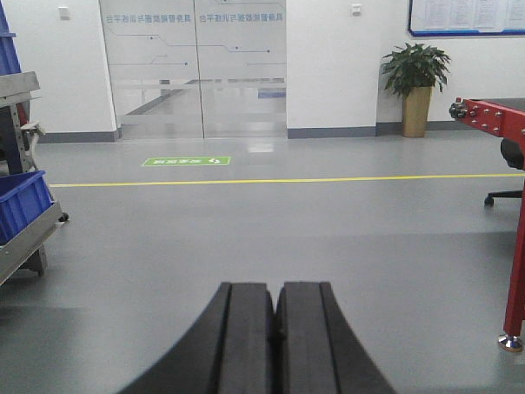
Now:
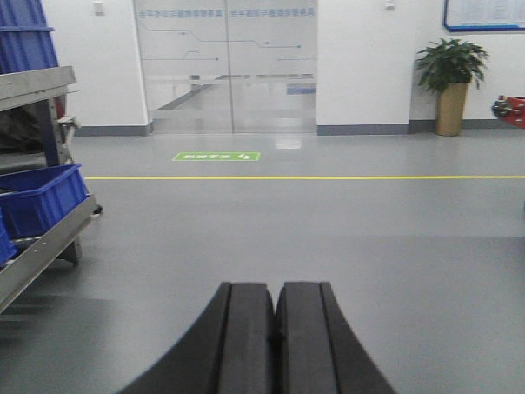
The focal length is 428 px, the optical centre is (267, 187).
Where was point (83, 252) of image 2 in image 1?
[48, 261]
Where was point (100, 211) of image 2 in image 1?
[66, 219]
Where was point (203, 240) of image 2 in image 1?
[174, 245]
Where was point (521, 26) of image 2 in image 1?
[482, 31]
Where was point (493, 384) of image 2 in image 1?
[454, 375]
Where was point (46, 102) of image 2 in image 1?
[8, 108]
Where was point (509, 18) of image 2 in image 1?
[470, 23]
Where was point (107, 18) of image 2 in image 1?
[72, 23]
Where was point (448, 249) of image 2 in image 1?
[412, 246]
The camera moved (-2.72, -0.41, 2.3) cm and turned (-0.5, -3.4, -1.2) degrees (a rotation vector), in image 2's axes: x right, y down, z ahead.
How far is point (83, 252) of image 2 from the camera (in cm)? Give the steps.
In image 1: (48, 261)
Lens distortion: small
Corrected for the turn = (48, 261) rotated by (0.5, 3.4, 1.2) degrees = (78, 251)
Parallax in x = 78 - 83 = -5 px, too small to triangulate
Depth ≈ 209.8 cm
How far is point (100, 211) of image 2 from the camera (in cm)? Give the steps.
In image 1: (66, 219)
Lens distortion: small
Corrected for the turn = (66, 219) rotated by (0.5, 3.4, 1.2) degrees = (96, 211)
Parallax in x = 96 - 100 = -4 px, too small to triangulate
Depth ≈ 257.9 cm
